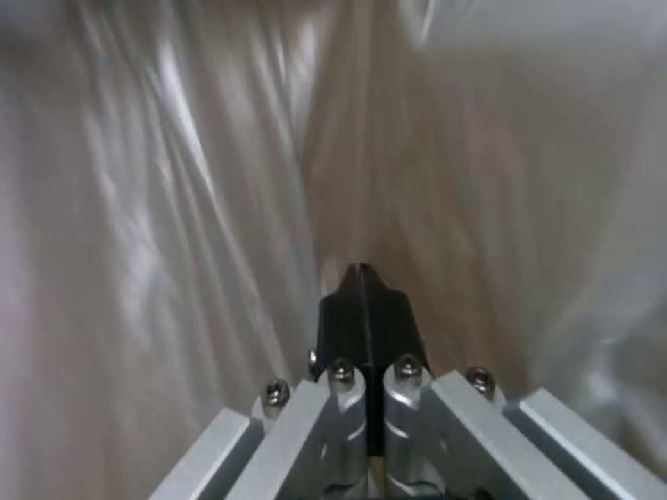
distance from camera to the point at x=376, y=307 in centimetres? -> 11.9 cm
